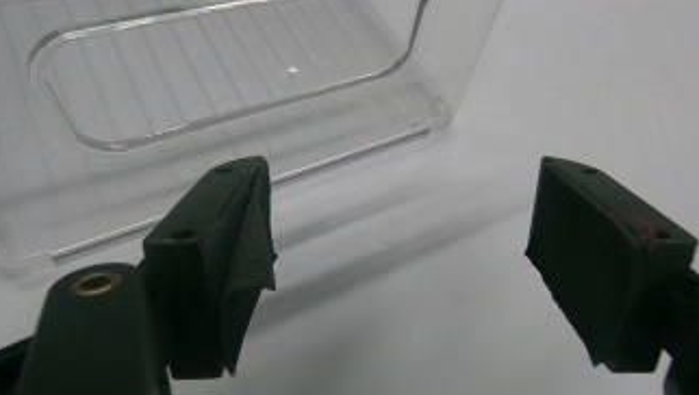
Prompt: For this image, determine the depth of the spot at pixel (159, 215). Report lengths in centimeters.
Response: 14.4cm

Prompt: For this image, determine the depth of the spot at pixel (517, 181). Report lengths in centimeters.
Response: 17.0cm

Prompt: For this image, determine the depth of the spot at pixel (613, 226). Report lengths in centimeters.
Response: 7.8cm

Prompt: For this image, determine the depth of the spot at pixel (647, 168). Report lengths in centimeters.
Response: 18.1cm

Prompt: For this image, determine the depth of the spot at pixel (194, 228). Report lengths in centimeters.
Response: 7.7cm

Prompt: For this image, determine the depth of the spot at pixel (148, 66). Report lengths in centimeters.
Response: 17.8cm

